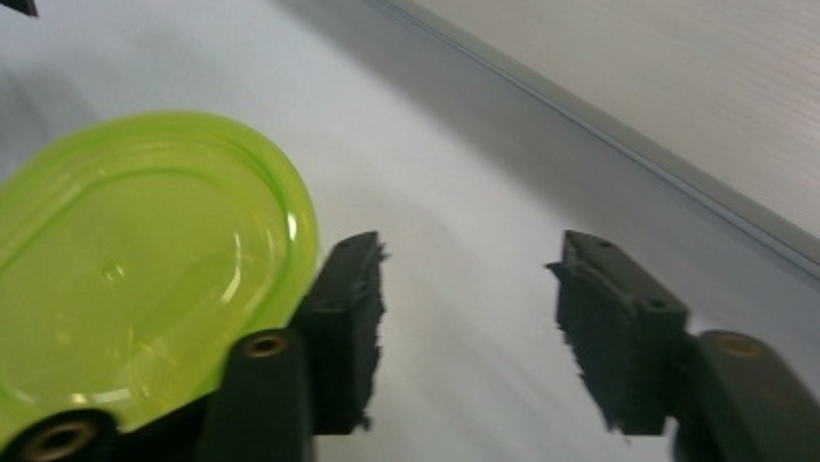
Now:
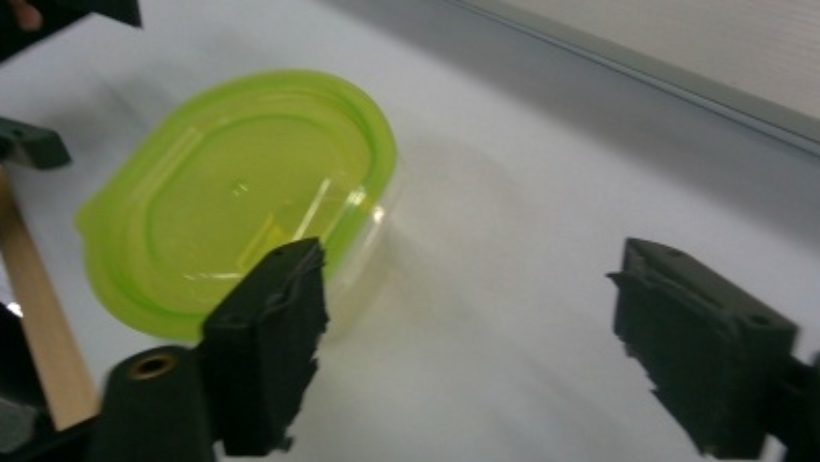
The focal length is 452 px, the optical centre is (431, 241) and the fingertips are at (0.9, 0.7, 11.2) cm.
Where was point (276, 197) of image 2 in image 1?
[159, 282]
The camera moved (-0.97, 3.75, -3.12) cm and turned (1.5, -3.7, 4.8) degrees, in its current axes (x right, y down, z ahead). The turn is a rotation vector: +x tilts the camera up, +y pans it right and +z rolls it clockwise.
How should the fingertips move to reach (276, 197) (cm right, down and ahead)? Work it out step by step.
Match in image 1: (159, 282)
Lens distortion: small
Without the rotation = (159, 282) rotated by (-1.5, 3.7, -4.8) degrees = (201, 313)
Disparity in y = 313 − 197 = 116 px
Pixels from centre = 313 − 241 = 72 px
Depth = (focal length × move down − pixels from centre × move ahead) ÷ disparity = (452 × 3.75 − 72 × (-3.12)) ÷ 116 = (1695 − (-224.64)) ÷ 116 = 1919.64 ÷ 116 = 16.5 cm
Right of the camera = (x − centre x) × depth ÷ focal length = (276 − 431) × 16.5 ÷ 452 = -5.7 cm
Down from the camera = (y − centre y) × depth ÷ focal length = (197 − 241) × 16.5 ÷ 452 = -1.6 cm
From the fingertips = (right, down, depth) − fingertips = (-5.7, -1.6, 16.5) − (0.9, 0.7, 11.2) = (-6.6, -2.3, 5.3) cm
Between the fingers? no
